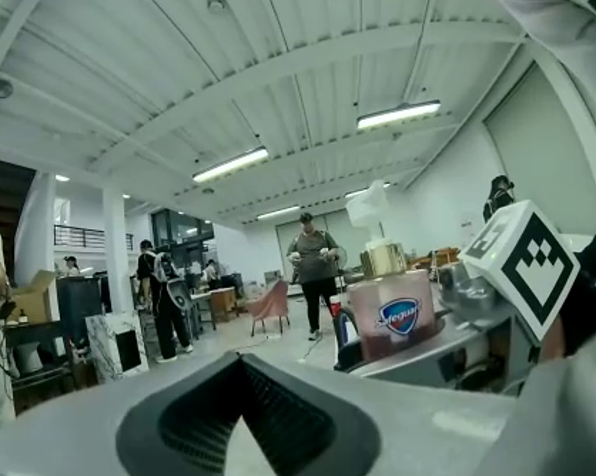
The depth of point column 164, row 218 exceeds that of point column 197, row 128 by 219 centimetres.
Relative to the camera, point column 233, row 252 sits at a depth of 464 centimetres.
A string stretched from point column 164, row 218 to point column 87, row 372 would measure 385 centimetres.
